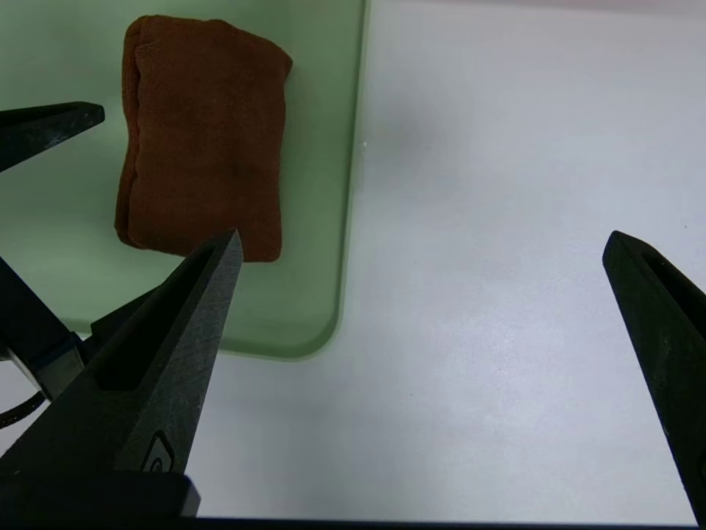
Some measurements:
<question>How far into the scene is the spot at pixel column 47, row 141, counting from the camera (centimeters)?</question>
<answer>It's about 23.0 cm away.</answer>
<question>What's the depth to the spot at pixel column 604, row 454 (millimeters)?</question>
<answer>It's about 297 mm away.</answer>
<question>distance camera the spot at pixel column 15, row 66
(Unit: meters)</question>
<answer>It's roughly 0.316 m from the lens.</answer>
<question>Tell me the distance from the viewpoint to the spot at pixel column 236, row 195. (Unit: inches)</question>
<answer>10.1 in or so.</answer>
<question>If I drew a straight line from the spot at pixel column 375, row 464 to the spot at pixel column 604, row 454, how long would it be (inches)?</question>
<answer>It's about 5.9 in.</answer>
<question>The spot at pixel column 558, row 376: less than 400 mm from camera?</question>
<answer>yes</answer>
